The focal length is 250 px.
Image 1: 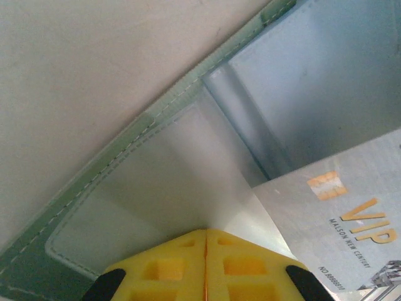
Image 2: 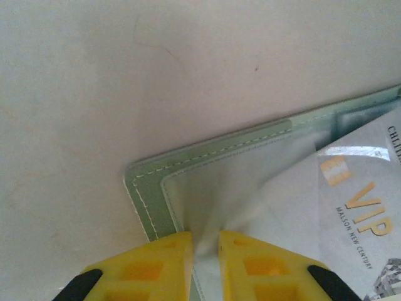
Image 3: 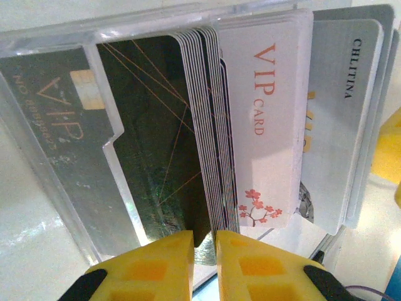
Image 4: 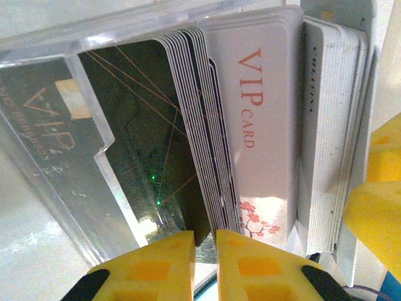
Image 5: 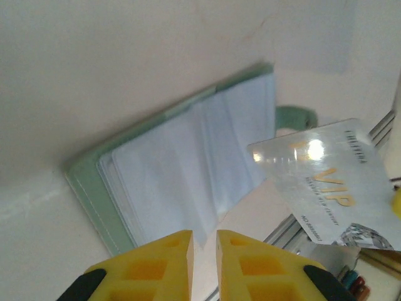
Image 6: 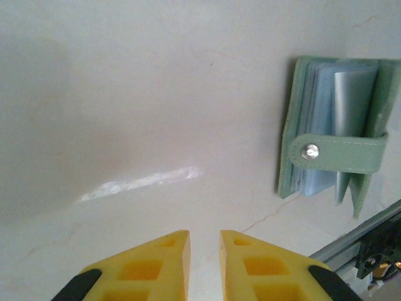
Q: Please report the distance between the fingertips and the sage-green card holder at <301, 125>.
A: Around 11.2 centimeters.
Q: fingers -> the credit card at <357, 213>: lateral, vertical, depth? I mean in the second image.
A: 6.4 centimeters right, 0.4 centimeters up and 1.2 centimeters forward.
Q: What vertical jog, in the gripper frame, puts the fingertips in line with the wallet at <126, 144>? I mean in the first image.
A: 4.2 centimeters up.
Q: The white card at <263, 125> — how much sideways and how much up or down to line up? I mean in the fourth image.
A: 1.7 centimeters right and 4.6 centimeters up.
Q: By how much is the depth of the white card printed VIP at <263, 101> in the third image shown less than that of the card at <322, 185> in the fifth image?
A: 5.8 centimeters.
